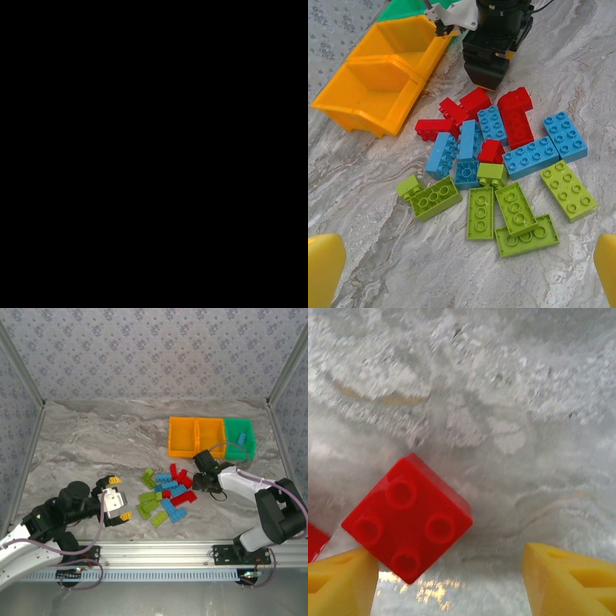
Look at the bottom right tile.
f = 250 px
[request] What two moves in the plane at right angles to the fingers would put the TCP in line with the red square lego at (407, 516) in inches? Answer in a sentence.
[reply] To face the red square lego at (407, 516) head-on, the hand should translate 0.5 inches to the left and 0.8 inches up.
